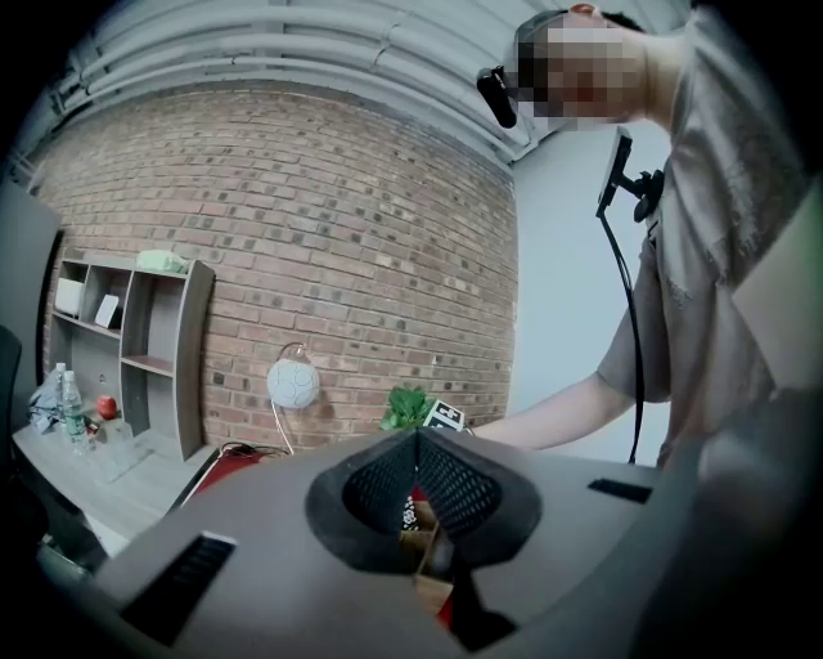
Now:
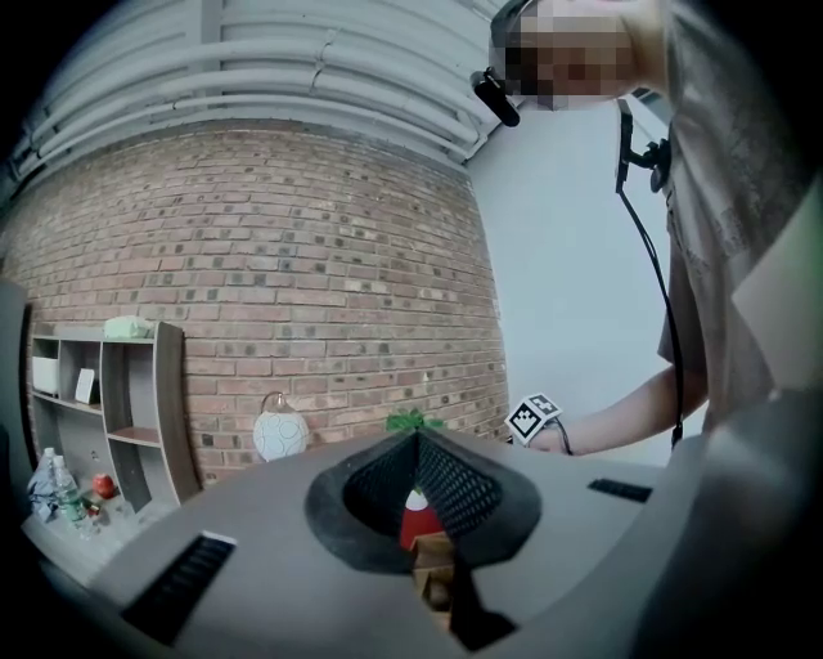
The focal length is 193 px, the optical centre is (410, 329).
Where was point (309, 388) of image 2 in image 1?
[325, 347]
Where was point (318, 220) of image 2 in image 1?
[361, 193]
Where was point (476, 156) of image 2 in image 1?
[523, 159]
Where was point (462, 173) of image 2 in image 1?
[506, 173]
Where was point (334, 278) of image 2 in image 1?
[368, 250]
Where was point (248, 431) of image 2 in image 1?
[260, 377]
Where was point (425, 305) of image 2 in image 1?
[447, 293]
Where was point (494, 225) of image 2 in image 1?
[528, 230]
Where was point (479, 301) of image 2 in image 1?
[499, 301]
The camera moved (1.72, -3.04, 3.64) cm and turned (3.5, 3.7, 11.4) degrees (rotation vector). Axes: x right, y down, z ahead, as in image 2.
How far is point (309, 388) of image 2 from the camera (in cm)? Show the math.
In image 1: (325, 347)
Lens distortion: too large to triangulate
Depth by eye ~ 58.2 cm
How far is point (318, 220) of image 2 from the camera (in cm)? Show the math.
In image 1: (361, 193)
Lens distortion: too large to triangulate
Depth by eye ~ 68.3 cm
